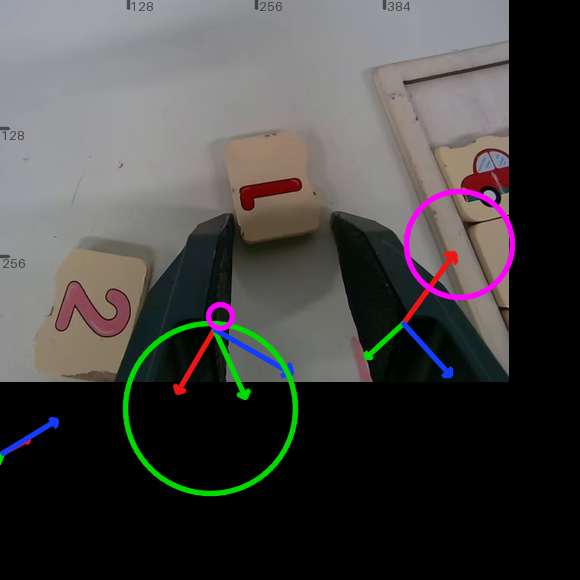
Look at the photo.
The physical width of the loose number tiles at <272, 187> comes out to 2.5 cm.
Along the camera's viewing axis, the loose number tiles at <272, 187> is 10.3 cm out.
